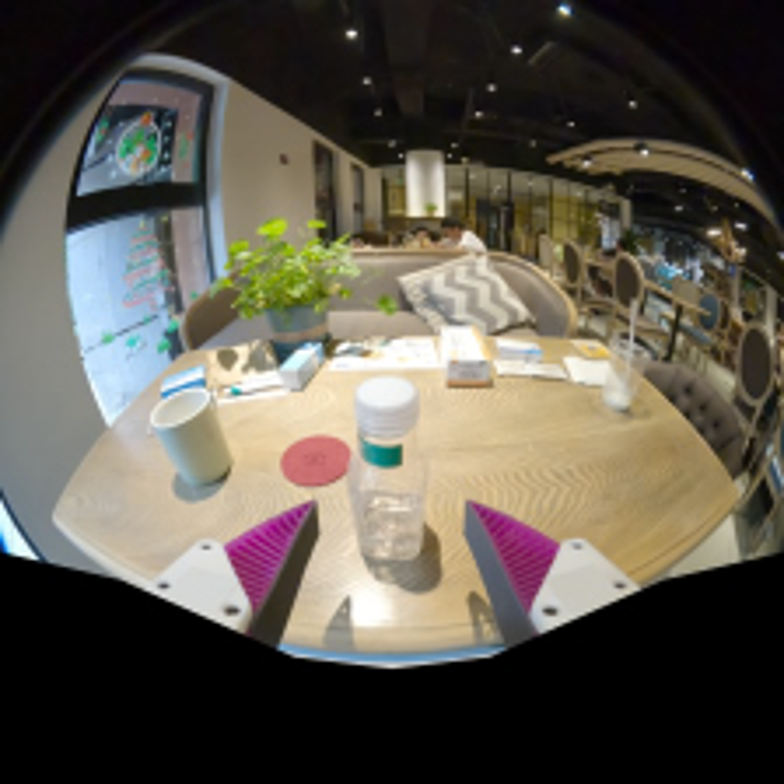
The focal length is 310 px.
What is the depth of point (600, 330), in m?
2.874
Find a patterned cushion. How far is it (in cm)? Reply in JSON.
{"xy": [474, 292], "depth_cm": 127.9}
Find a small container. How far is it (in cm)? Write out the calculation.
Pixel: (386, 474)
Endpoints: (351, 469), (425, 469)
Size in pixels = 425 - 351 = 74 px
Real size ≈ 5.1 cm
Depth = focal length × real size / size in pixels = 310 × 5.1 / 74 = 21.4 cm
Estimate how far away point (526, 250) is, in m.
5.448
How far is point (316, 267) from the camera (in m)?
0.549
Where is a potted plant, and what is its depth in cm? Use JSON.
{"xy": [278, 281], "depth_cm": 53.1}
